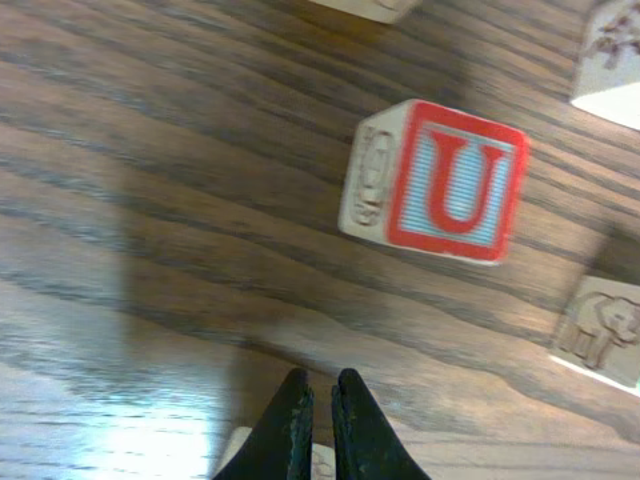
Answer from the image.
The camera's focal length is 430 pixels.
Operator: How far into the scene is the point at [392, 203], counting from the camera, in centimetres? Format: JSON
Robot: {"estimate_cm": 8.7}
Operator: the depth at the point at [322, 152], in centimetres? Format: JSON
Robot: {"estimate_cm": 11.2}
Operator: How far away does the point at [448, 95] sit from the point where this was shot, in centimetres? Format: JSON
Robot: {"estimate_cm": 11.9}
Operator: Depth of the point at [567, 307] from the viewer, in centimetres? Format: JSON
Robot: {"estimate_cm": 13.8}
